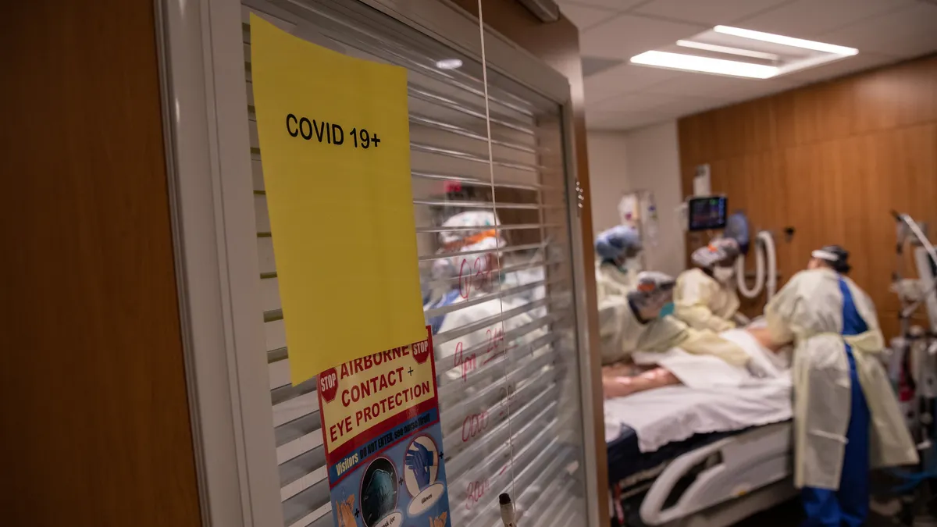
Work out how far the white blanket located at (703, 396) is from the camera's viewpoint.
In camera coordinates, the white blanket located at (703, 396) has a depth of 3.67m.

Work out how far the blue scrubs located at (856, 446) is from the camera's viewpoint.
In camera coordinates, the blue scrubs located at (856, 446) has a depth of 3.79m.

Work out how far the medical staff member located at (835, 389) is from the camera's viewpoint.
In camera coordinates, the medical staff member located at (835, 389) has a depth of 3.79m.

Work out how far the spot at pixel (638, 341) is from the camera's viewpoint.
In camera coordinates, the spot at pixel (638, 341) has a depth of 4.21m.

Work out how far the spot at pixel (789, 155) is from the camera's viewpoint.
In camera coordinates, the spot at pixel (789, 155) has a depth of 5.13m.

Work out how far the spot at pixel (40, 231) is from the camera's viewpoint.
In camera coordinates, the spot at pixel (40, 231) has a depth of 1.19m.

